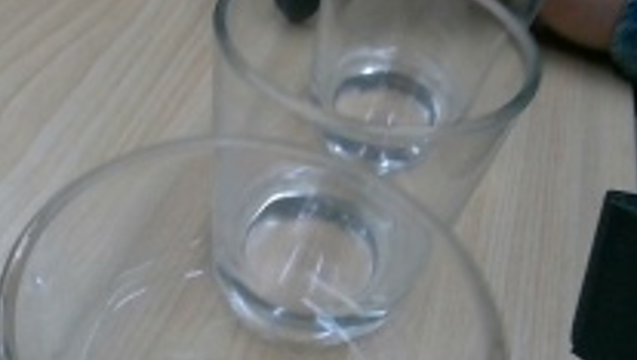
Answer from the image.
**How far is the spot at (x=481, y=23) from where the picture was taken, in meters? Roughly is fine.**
0.18 meters.

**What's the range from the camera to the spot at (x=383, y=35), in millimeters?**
198 millimeters.

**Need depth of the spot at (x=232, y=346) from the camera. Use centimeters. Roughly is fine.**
17 centimeters.

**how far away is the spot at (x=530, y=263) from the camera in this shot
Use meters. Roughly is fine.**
0.24 meters.

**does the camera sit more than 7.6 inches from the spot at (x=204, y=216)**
No.

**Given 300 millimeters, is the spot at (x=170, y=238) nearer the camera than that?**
Yes.

